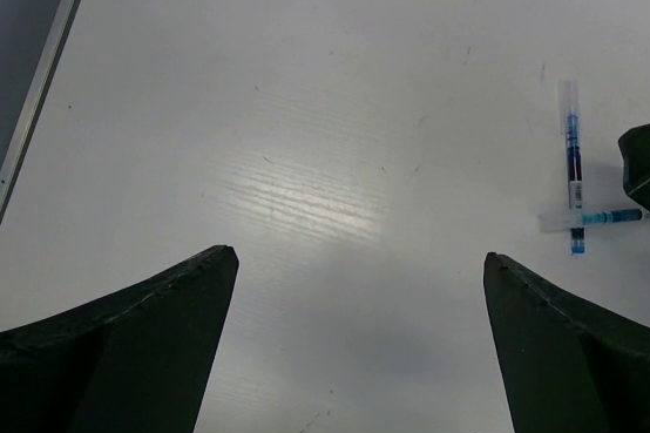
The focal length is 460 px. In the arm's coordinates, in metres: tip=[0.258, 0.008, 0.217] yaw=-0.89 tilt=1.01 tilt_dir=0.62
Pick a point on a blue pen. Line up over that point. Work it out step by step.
Blue pen: at (567, 87)
Where the gripper would land: (343, 262)
Offset right in the picture ≈ 0.181 m
Offset up in the picture ≈ 0.146 m
Picture right, in the arm's axes = (cos(yaw), sin(yaw)) = (cos(-0.89), sin(-0.89)) = (0.629, -0.777)
Picture up, in the arm's axes = (-sin(yaw), cos(yaw)) = (0.777, 0.629)
Move = offset right × picture right + offset up × picture up = 0.181 × (0.629, -0.777) + 0.146 × (0.777, 0.629) = (0.227, -0.049) m
Target = tip + move = (0.258, 0.008) + (0.227, -0.049) = (0.485, -0.041) m
Length of the move = √(0.227² + (-0.049)²) = 0.232 m
Lined up already (within 0.02 m)? 0.232 ≥ 0.02, so no
